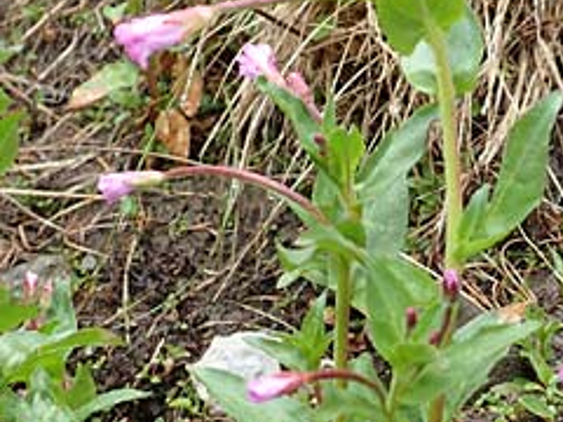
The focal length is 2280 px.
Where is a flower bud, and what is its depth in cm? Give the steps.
Pixel: (160, 31)
Endpoints: (118, 43), (216, 10)
Size in the image = √((216 − 118)² + (43 − 10)²) = 103 px
Physical size ≈ 2.0 cm
Distance = focal length × physical size / size in the image = 2280 × 2.0 / 103 = 44.3 cm
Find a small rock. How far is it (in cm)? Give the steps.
Pixel: (235, 357)
Endpoints: (191, 369), (266, 352)
Size in the image = √((266 − 191)² + (369 − 352)²) = 77 px
Physical size ≈ 2.0 cm
Distance = focal length × physical size / size in the image = 2280 × 2.0 / 77 = 59.2 cm
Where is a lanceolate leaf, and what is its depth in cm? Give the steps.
Pixel: (512, 181)
Endpoints: (470, 256), (557, 94)
Size in the image = √((557 − 470)² + (256 − 94)²) = 184 px
Physical size ≈ 3.7 cm
Distance = focal length × physical size / size in the image = 2280 × 3.7 / 184 = 45.8 cm
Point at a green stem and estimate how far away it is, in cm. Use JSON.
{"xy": [451, 209], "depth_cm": 46.7}
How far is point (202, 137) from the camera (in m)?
0.675
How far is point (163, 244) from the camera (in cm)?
65.4
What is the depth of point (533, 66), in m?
0.648
